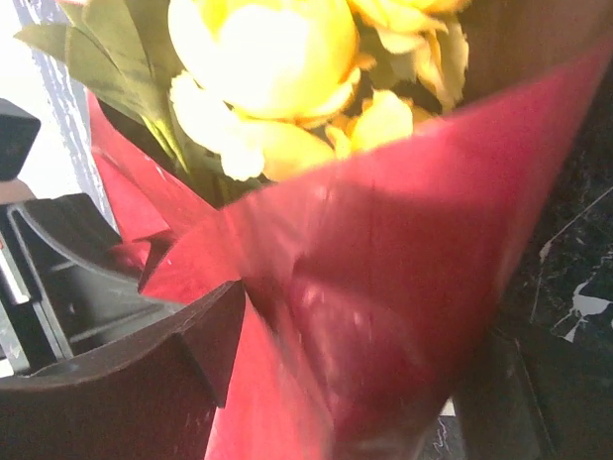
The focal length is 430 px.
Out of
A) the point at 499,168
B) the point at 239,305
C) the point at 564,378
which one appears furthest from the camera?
the point at 239,305

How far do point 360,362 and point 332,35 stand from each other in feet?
0.252

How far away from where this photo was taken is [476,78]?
10.0 centimetres

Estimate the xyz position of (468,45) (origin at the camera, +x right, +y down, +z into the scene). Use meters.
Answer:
(0.039, -0.044, 0.099)

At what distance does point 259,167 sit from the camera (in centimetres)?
11.5

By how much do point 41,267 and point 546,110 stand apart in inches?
9.59

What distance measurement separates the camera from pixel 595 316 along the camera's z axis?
0.118m

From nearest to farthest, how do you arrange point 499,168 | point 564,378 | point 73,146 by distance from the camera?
point 564,378, point 499,168, point 73,146

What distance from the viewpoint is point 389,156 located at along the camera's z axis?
89mm

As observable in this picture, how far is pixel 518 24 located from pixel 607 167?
0.139ft

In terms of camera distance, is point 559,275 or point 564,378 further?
point 559,275

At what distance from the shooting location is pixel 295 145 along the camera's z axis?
112 millimetres

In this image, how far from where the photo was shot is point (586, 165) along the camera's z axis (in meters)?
0.105

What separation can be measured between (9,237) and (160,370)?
7.50 inches

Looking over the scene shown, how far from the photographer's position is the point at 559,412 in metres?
0.060

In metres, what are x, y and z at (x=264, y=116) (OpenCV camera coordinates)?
(-0.010, -0.029, 0.110)

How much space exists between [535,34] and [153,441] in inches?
4.52

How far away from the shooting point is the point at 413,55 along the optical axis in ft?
0.328

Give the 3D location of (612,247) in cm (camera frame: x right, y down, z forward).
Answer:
(8.2, 0.5, 10.7)

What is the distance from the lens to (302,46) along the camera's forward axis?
0.098 metres

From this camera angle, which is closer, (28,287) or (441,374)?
(441,374)

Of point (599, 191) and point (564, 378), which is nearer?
point (564, 378)

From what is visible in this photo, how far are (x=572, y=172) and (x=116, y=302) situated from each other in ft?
0.745
